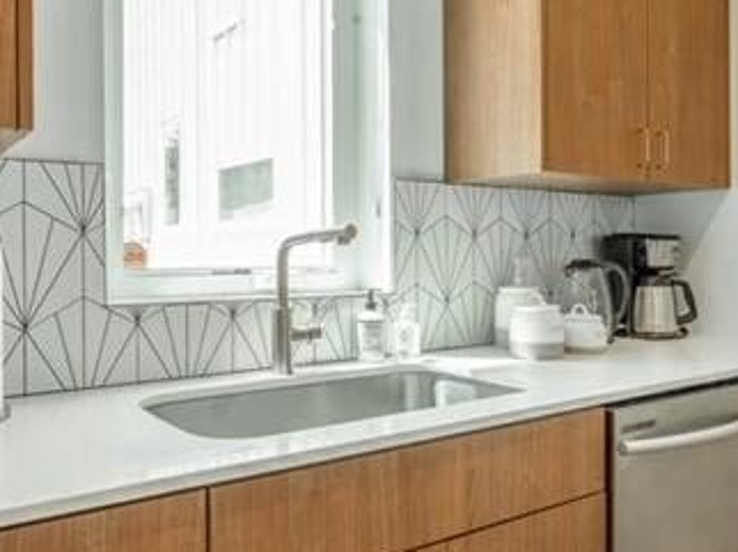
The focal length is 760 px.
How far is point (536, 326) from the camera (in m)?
1.947
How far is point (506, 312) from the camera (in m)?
2.129
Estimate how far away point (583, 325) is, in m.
2.037
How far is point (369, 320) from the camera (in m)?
1.907
